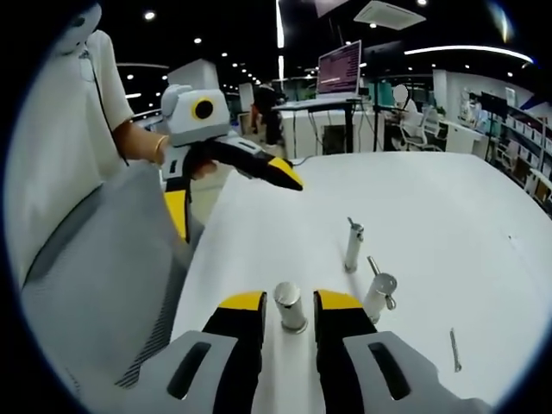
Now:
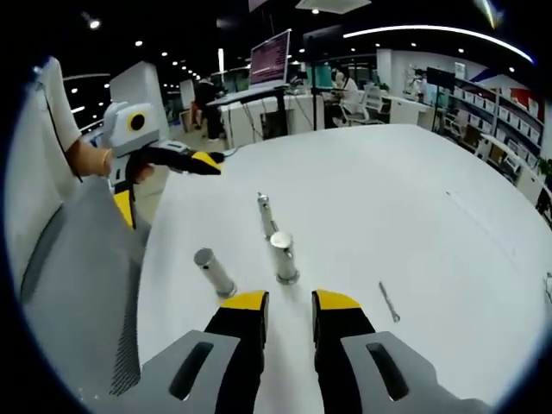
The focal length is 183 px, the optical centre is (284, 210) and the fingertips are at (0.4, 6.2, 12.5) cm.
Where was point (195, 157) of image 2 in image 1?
[272, 164]
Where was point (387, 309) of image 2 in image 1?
[452, 357]
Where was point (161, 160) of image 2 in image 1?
[228, 159]
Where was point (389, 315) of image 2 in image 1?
[452, 364]
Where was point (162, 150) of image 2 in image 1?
[231, 148]
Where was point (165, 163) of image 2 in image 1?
[232, 163]
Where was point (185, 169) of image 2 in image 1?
[257, 175]
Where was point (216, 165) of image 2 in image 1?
[296, 177]
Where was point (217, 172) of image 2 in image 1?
[299, 186]
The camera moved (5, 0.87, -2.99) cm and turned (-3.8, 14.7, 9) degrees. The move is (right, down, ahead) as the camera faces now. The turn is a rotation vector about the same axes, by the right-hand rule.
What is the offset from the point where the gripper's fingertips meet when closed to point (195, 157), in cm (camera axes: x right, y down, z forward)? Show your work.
Same point in image 1: (272, 164)
Lens distortion: too large to triangulate
Depth ~ 21.5 cm
Right of the camera ~ -11.9 cm
Down from the camera ~ -7.1 cm
From the fingertips = (right, down, depth) - fingertips = (-11.9, -7.1, 21.5) - (0.4, 6.2, 12.5) = (-12.3, -13.3, 9.0) cm
Between the fingers? no
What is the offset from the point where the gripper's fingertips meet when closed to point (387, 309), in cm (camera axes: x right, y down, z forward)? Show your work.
Same point in image 1: (452, 357)
Lens distortion: too large to triangulate
Depth ~ 14.9 cm
Right of the camera ~ 10.7 cm
Down from the camera ~ 10.3 cm
From the fingertips = (right, down, depth) - fingertips = (10.7, 10.3, 14.9) - (0.4, 6.2, 12.5) = (10.3, 4.1, 2.4) cm
Between the fingers? no
